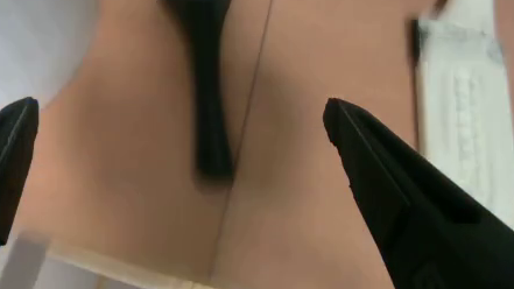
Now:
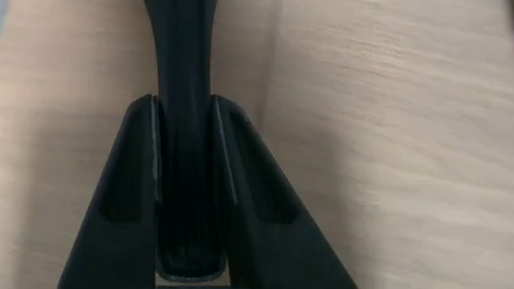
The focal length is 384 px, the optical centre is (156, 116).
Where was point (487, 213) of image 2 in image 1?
hidden
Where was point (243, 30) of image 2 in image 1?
[239, 54]
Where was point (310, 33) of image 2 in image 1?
[282, 58]
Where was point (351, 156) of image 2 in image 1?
[302, 134]
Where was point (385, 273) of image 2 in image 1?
[316, 201]
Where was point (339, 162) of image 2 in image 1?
[294, 137]
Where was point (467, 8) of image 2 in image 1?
[383, 47]
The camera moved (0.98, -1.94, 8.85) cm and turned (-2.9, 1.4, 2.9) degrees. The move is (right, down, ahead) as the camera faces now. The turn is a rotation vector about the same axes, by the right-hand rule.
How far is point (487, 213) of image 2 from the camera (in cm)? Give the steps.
In image 1: hidden, so can't triangulate
Depth: about 12.9 cm
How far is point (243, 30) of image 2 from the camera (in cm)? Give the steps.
In image 1: (239, 54)
Lens distortion: small
Without the rotation = (239, 54) rotated by (2.9, -1.4, -2.9) degrees = (226, 30)
Parallax in x = 226 - 243 = -17 px
Pixels from centre = 226 - 156 = 70 px
Depth = (focal length * move right - pixels from centre * move ahead) / parallax = (384 * 0.98 - 70 * 8.85) / (-17) = (376.32 - 619.5) / (-17) = -243.18 / (-17) = 14.3 cm
